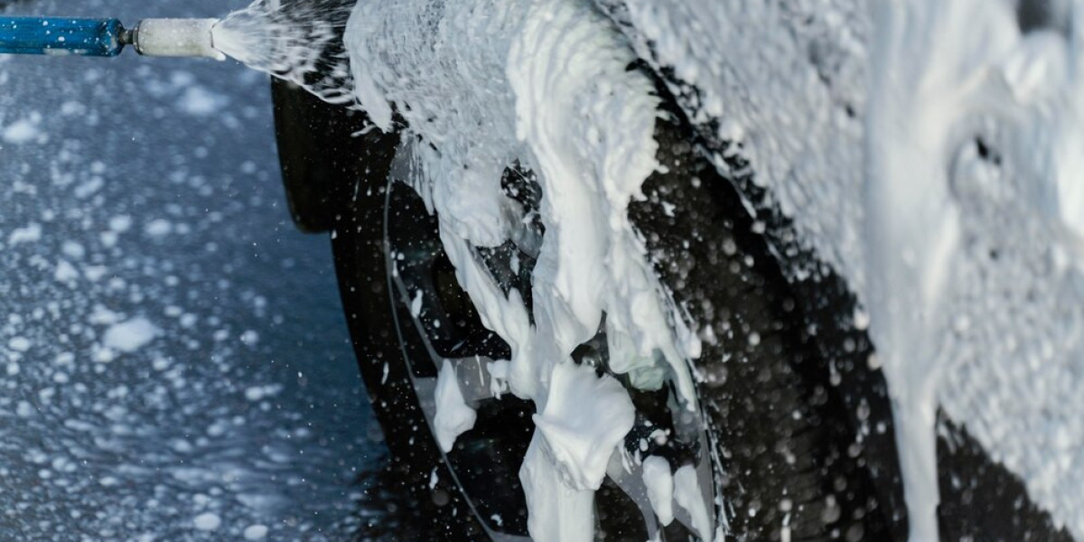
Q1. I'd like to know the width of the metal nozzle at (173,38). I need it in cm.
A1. 3.4 cm

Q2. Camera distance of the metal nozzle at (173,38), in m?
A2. 1.792 m

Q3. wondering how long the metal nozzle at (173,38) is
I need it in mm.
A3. 85 mm

